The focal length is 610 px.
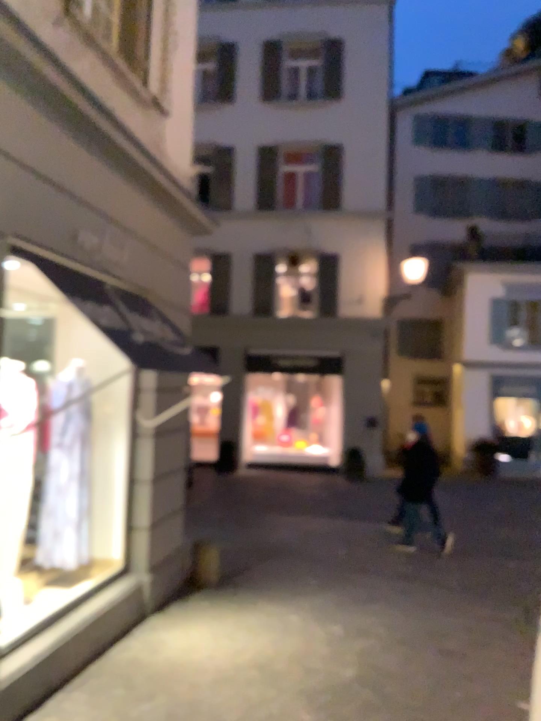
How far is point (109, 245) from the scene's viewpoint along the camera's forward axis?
446 cm

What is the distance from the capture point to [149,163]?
495 centimetres

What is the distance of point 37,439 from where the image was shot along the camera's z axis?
15.3 feet

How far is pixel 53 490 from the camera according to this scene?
190 inches

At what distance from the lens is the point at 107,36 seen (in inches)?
178

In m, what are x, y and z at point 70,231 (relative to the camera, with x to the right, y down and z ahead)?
(-1.26, -0.77, 3.89)

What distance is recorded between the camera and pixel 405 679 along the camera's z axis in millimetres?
4234

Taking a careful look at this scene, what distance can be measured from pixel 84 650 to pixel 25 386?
6.11 ft

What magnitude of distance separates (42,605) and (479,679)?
3.09m

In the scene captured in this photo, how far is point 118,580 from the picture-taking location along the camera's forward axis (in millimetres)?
4949

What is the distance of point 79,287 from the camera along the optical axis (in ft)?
12.4

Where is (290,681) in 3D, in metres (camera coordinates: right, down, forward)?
(0.14, 2.21, 4.11)

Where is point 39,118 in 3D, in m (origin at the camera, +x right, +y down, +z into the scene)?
(-1.32, -1.34, 3.51)

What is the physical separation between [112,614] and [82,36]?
4170 millimetres

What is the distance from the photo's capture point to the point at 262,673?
13.8 feet
